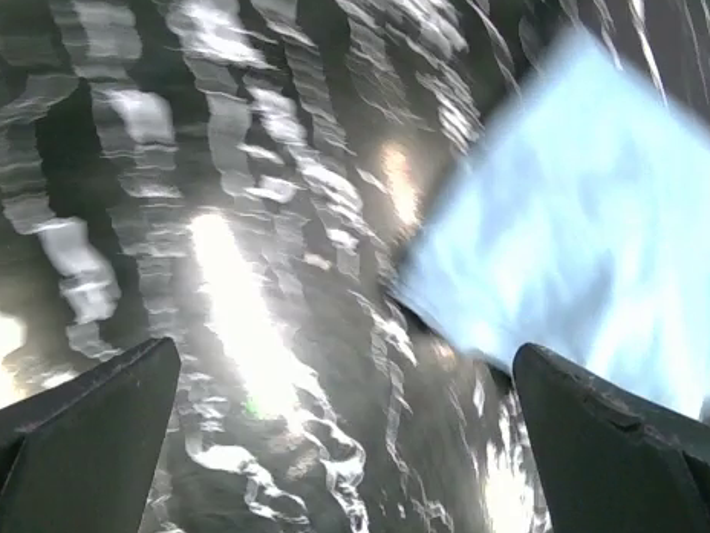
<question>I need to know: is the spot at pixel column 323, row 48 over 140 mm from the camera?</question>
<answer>yes</answer>
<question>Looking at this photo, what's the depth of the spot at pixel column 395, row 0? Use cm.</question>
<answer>roughly 35.7 cm</answer>
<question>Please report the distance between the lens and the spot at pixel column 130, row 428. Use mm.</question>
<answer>roughly 119 mm</answer>
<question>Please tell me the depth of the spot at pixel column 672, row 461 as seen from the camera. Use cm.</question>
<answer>roughly 7.9 cm</answer>
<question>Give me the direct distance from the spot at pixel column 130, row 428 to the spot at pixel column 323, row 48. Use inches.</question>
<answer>roughly 10.7 in</answer>
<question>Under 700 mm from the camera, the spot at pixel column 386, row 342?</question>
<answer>yes</answer>
